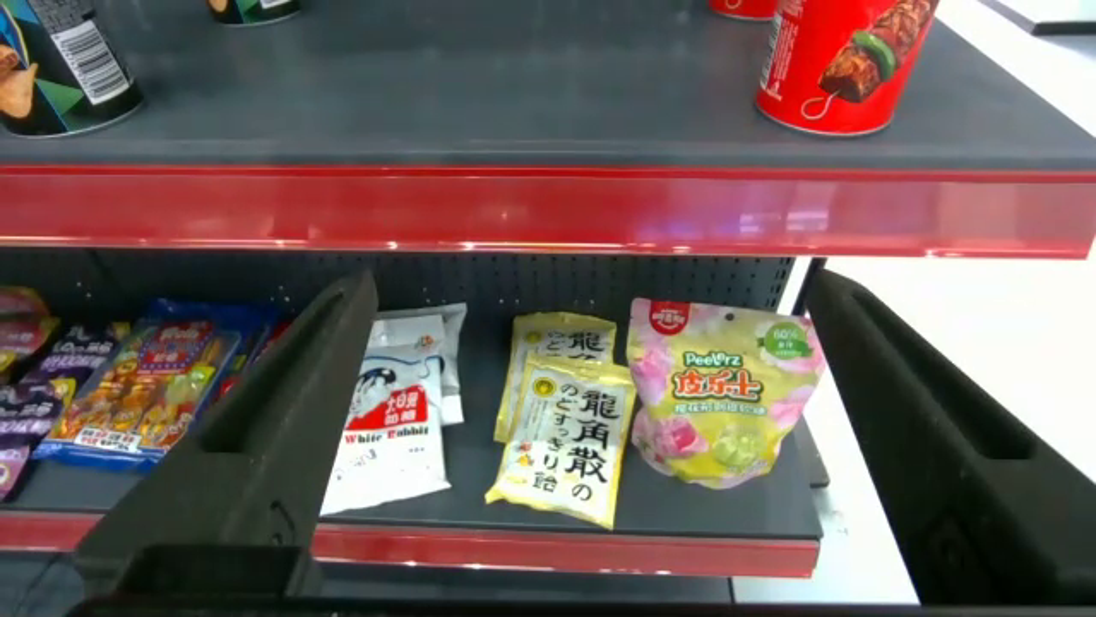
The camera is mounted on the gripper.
If the image were spun half a turn in its own plane, would the white packet at pixel <389, 460> lie to the left or right of the yellow packet at pixel <576, 401>? Right.
If this image were projected onto a thin translucent screen, which side of the yellow packet at pixel <576, 401> would the white packet at pixel <389, 460> seem to be on, right or left, to someone standing behind the screen? Right.
